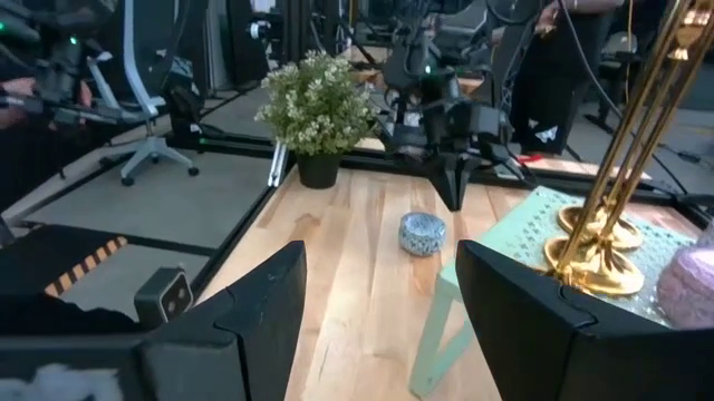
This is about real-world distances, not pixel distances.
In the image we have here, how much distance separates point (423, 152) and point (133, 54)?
2113 mm

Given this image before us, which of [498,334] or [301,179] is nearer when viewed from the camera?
[498,334]

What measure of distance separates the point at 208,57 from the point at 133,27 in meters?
1.98

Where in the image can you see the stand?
[505,252]

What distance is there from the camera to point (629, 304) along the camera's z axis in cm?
24.4

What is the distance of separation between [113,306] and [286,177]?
1.23 meters

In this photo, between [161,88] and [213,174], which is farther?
[213,174]

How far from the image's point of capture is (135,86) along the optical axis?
203.9 centimetres

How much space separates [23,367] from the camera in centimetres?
3.3

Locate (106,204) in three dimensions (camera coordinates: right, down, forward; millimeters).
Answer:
(-1429, 38, 2070)

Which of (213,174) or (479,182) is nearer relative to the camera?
(479,182)

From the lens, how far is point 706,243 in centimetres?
27.1

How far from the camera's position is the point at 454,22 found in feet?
1.57

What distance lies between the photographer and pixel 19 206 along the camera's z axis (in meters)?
1.94

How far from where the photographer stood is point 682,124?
4.06 metres

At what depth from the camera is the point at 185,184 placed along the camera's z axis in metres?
2.33

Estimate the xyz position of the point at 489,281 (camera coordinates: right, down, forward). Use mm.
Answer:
(32, 20, 86)

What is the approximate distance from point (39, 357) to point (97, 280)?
1.90 meters
